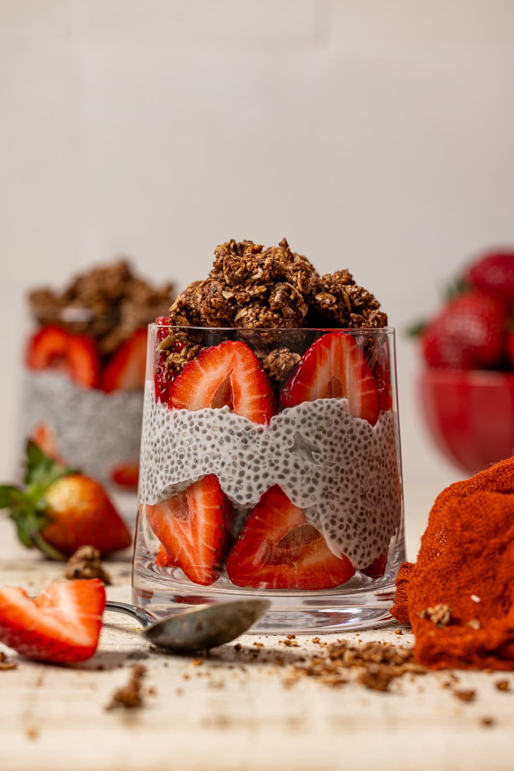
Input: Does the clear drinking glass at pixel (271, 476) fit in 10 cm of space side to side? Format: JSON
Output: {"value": true}
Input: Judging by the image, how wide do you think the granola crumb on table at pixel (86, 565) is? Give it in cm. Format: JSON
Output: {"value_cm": 1.3}
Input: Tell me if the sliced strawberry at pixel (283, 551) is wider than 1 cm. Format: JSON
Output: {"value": true}
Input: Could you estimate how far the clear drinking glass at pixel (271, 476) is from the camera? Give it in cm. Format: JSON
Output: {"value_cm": 42.8}
